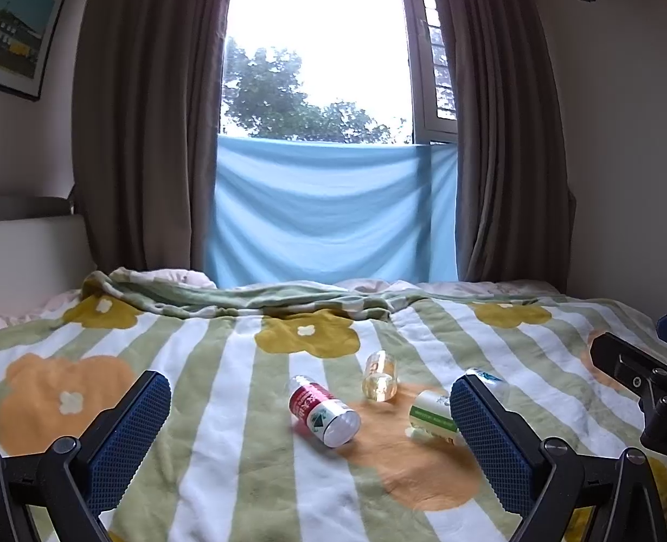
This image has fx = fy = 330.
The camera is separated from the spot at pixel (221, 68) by 100.7 centimeters.
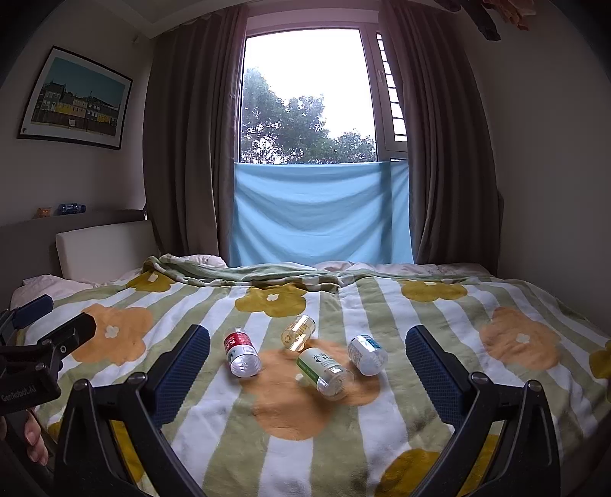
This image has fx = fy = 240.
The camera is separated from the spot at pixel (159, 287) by 78.6 centimeters.
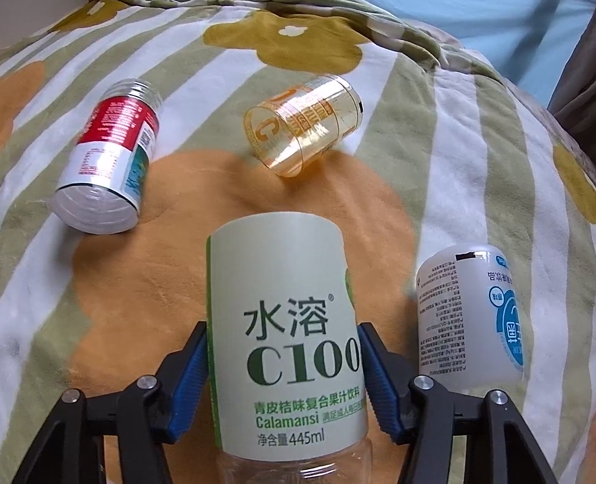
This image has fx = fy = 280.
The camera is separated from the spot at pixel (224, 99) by 24.3 centimeters.
